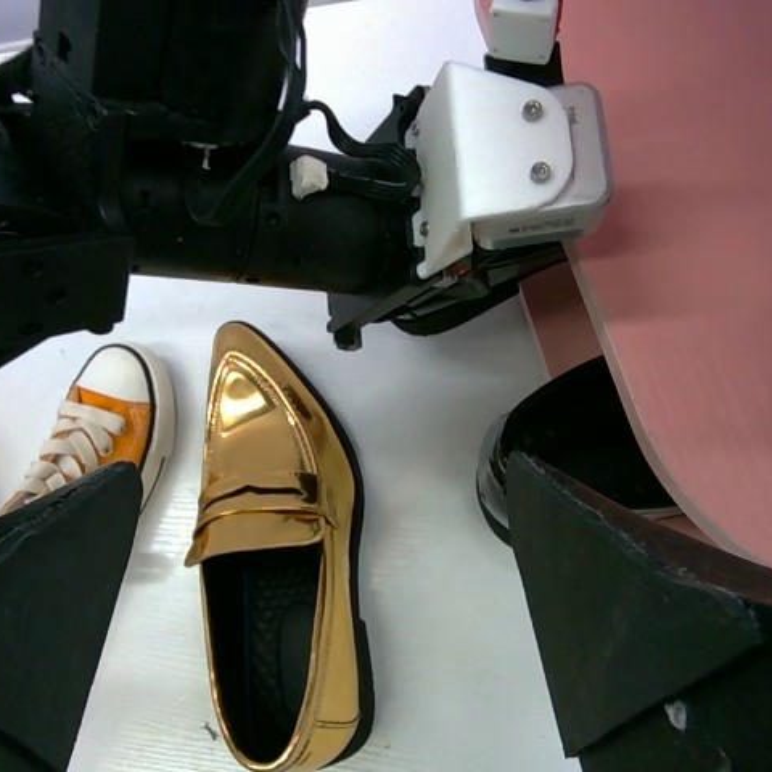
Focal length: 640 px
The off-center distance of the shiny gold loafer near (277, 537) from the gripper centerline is 3.0 centimeters left.
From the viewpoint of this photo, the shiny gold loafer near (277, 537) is 35.0 centimeters away.
